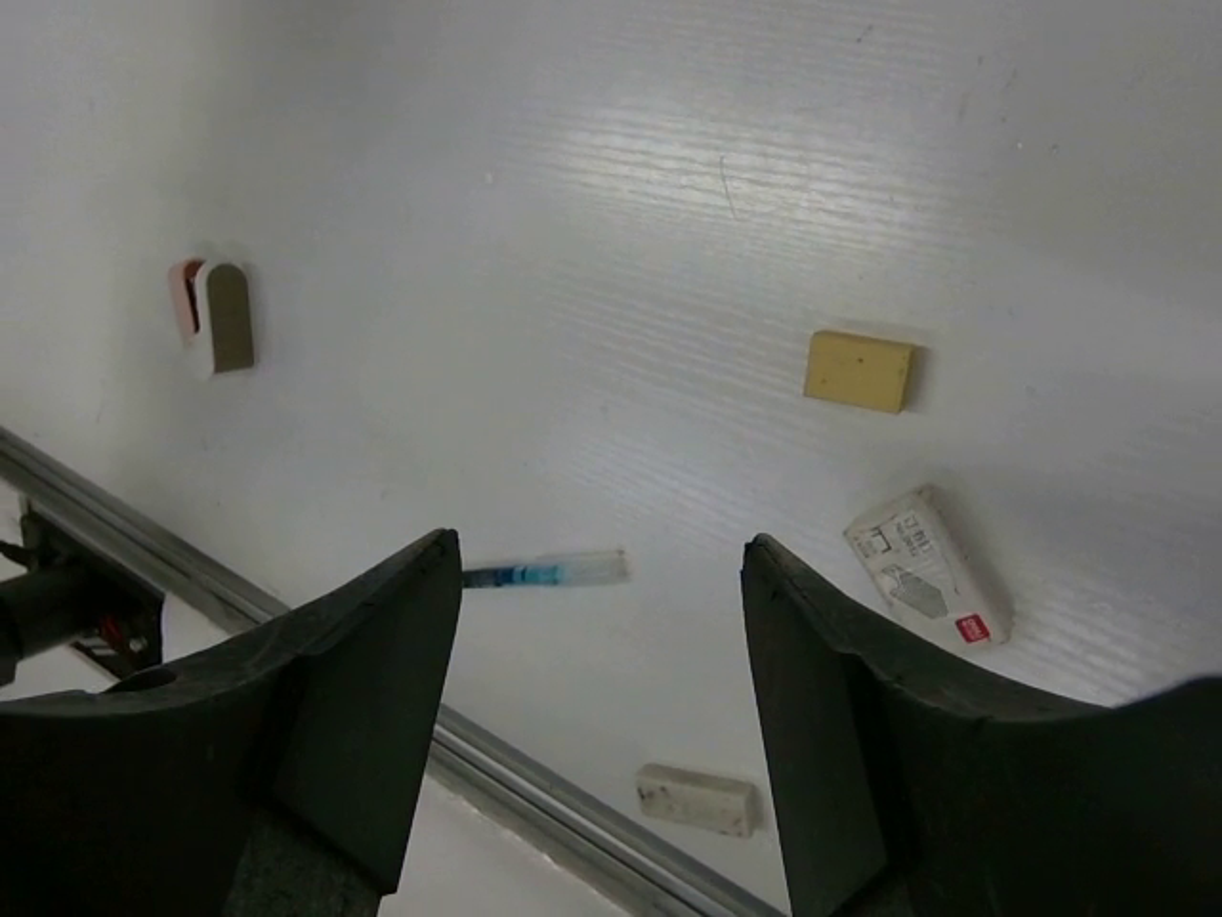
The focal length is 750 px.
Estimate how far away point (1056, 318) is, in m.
0.221
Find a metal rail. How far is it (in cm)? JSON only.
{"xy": [631, 864], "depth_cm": 37.1}
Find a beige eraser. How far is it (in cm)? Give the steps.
Pixel: (854, 371)
Edges: (809, 360), (905, 379)
Apparent span = sqrt((905 - 809)**2 + (379 - 360)**2) = 98 px
Physical span ~ 3.1 cm
Depth = focal length * physical span / apparent span = 750 * 3.1 / 98 = 23.7 cm
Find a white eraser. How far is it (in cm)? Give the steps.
Pixel: (684, 797)
Edges: (638, 788), (756, 812)
Apparent span = sqrt((756 - 638)**2 + (812 - 788)**2) = 120 px
Physical span ~ 5.4 cm
Depth = focal length * physical span / apparent span = 750 * 5.4 / 120 = 33.8 cm
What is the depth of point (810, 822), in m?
0.092
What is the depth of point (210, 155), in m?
0.401
